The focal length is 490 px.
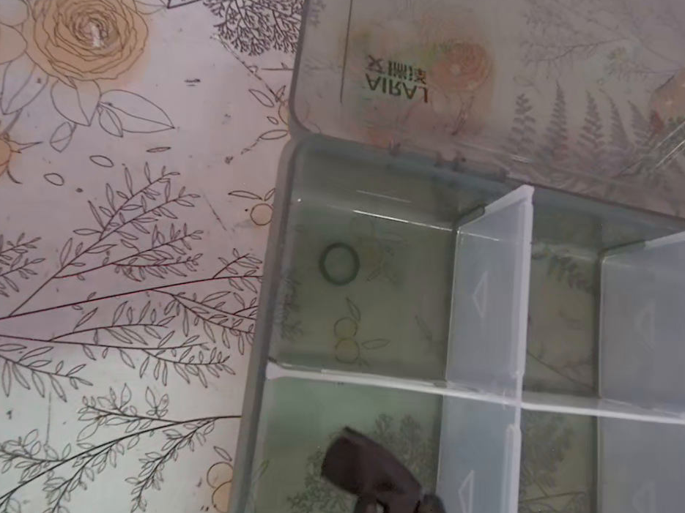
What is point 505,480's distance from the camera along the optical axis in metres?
0.14

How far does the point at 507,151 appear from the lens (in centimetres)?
21.7

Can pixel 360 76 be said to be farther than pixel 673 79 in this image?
No

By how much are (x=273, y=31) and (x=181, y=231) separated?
8.5cm

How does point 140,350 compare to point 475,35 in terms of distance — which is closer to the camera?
point 140,350

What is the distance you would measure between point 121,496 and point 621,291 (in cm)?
20.1

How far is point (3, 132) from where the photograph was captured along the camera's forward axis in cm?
18.3

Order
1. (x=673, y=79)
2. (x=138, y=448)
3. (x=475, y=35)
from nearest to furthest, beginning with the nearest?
(x=138, y=448) < (x=475, y=35) < (x=673, y=79)

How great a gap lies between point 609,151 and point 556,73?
45 millimetres

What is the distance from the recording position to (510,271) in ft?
0.50

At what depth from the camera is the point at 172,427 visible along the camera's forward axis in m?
0.18

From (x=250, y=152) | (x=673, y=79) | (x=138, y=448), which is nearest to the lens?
(x=138, y=448)

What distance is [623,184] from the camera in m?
0.23

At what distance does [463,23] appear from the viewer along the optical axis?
0.729 ft

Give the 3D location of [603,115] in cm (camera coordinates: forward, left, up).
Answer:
(23.1, -13.1, 6.6)

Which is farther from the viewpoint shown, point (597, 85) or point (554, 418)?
point (597, 85)

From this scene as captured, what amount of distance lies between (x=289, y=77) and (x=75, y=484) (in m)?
0.15

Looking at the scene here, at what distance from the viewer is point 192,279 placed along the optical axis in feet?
0.61

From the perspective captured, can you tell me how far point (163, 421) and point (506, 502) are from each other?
11.5cm

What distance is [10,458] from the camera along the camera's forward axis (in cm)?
17.0

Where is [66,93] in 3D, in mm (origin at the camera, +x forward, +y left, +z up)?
(188, 97, 55)

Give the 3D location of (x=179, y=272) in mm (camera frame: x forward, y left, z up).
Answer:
(186, 57, -5)
